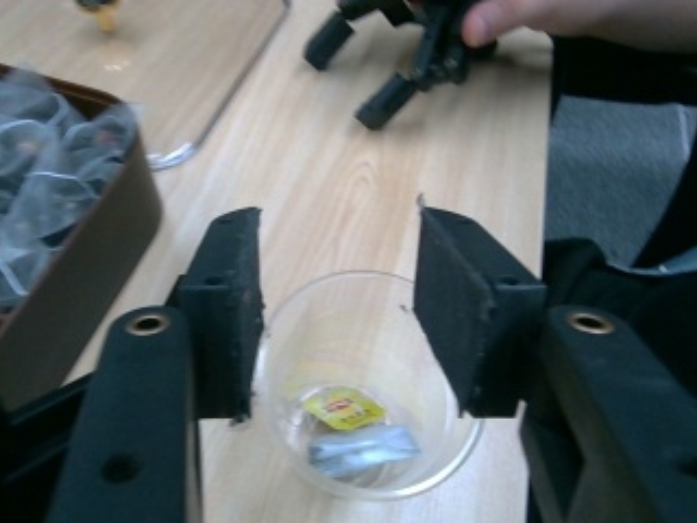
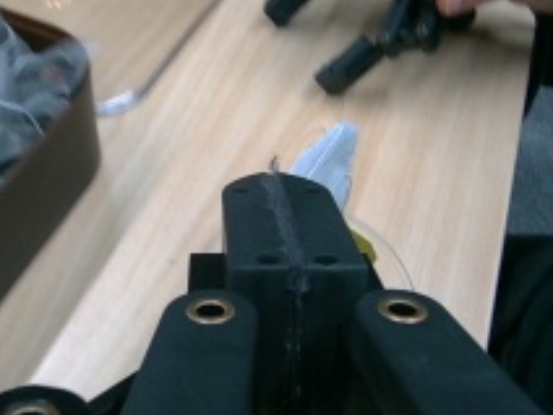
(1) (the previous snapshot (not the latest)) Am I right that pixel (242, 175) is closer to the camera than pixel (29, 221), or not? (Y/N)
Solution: N
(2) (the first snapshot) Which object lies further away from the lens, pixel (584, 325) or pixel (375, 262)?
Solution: Pixel (375, 262) is more distant.
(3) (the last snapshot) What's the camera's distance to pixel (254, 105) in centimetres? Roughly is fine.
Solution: 36 centimetres.
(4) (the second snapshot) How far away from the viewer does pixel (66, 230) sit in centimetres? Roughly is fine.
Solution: About 29 centimetres.
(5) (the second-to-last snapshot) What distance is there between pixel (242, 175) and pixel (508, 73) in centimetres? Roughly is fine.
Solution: I get 24 centimetres.
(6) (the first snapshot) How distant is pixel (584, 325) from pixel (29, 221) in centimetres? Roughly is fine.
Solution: It's about 21 centimetres.
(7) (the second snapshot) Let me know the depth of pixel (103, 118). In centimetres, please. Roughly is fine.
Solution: Approximately 34 centimetres.
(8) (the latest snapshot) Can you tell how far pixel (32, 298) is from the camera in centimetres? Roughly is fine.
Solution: The depth is 26 centimetres.
